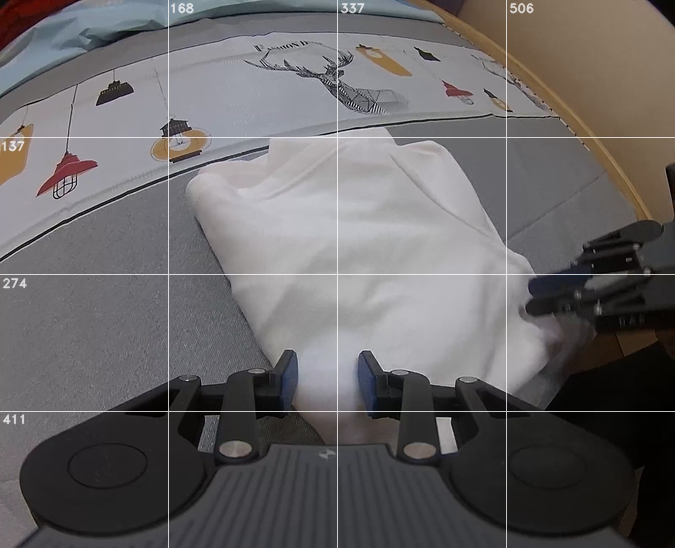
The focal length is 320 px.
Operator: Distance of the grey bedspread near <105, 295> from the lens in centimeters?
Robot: 20 cm
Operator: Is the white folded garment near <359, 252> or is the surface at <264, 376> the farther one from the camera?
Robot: the white folded garment near <359, 252>
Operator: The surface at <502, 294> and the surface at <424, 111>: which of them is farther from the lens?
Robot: the surface at <424, 111>
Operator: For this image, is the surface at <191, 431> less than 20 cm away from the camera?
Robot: yep
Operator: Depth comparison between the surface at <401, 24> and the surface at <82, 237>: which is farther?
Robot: the surface at <401, 24>
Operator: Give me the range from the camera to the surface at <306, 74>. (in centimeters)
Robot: 38 cm
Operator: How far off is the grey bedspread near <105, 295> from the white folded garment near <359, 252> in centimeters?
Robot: 19 cm
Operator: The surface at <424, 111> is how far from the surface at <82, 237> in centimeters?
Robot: 46 cm
